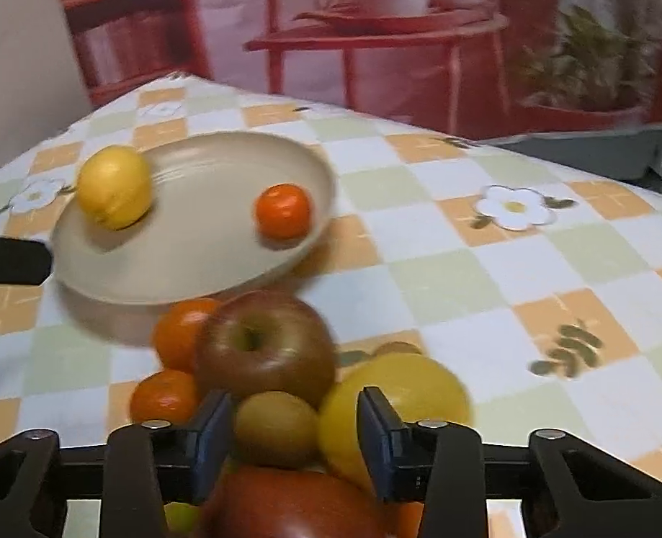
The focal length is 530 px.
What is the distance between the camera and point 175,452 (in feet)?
0.315

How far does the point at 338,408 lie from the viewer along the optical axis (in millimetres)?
191

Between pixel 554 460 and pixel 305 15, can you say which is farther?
pixel 305 15

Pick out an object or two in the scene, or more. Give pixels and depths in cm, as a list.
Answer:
- small brown kiwi [274,428]: 17.7 cm

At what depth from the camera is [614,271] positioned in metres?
0.306

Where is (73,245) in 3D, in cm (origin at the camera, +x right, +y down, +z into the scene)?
(-17.7, -1.6, 34.3)

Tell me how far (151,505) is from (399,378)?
139 mm

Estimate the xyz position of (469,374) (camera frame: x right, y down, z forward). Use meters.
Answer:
(0.069, 0.052, 0.257)

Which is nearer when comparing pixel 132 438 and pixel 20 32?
pixel 132 438

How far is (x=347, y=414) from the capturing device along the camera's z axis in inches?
7.38

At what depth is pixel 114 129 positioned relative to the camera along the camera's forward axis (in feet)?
1.692

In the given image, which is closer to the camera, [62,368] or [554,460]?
[554,460]

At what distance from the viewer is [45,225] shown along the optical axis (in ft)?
1.276

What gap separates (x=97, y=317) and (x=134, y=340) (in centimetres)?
3.8

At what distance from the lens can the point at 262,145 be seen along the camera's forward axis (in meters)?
0.406

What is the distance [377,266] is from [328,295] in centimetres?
3.8

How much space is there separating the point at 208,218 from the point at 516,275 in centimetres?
20.8

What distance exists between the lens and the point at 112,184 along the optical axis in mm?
339
